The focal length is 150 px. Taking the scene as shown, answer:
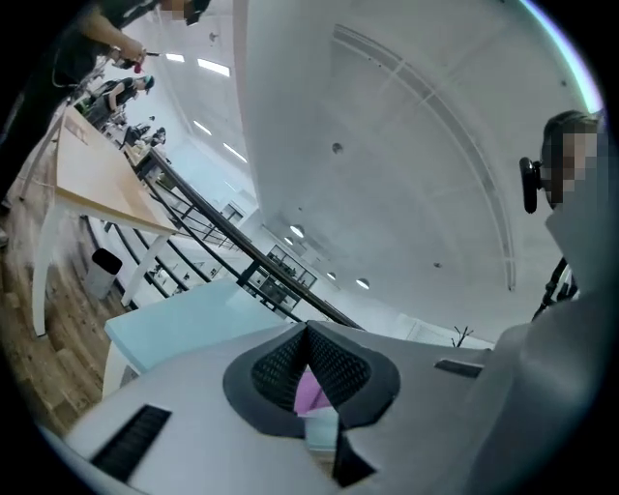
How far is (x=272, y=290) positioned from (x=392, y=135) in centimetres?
871.6

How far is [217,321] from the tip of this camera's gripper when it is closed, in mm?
480

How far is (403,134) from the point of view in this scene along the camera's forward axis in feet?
5.62

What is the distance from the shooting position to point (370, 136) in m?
2.09

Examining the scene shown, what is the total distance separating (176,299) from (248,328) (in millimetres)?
306

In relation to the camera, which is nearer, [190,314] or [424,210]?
[190,314]

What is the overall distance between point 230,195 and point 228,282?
5.76 meters

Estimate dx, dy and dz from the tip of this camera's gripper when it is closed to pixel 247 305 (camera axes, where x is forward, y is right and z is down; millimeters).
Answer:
(620, -344, 262)

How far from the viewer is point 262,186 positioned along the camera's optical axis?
3.82 meters

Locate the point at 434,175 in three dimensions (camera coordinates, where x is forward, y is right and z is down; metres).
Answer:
(1.847, 2.127, -1.236)

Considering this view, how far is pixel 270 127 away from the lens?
6.678 feet

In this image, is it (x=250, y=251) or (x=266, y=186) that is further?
(x=266, y=186)

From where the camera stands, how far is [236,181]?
5332 millimetres

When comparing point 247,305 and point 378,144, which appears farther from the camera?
point 378,144

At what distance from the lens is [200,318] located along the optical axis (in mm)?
359

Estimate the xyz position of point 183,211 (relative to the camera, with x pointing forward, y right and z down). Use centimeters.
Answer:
(205.1, -220.5, -65.6)

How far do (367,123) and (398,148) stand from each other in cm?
69.2

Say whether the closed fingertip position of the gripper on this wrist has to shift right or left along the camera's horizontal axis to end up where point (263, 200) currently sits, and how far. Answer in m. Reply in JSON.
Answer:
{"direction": "left", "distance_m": 1.569}

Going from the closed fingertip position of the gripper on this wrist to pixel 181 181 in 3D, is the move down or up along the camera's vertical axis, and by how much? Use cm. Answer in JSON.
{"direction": "up", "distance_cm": 60.7}

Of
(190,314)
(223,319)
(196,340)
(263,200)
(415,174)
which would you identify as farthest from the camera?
(263,200)

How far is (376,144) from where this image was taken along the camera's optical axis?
2144mm

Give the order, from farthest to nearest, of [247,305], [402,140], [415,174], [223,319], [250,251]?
[415,174], [402,140], [250,251], [247,305], [223,319]

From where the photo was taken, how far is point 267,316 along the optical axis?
0.81 m

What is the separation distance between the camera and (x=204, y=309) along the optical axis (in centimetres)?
41.0

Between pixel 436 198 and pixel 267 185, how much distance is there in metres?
4.10

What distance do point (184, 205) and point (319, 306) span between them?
271.6cm

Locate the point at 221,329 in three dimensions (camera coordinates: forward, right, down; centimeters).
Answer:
(39.4, -28.4, 26.2)
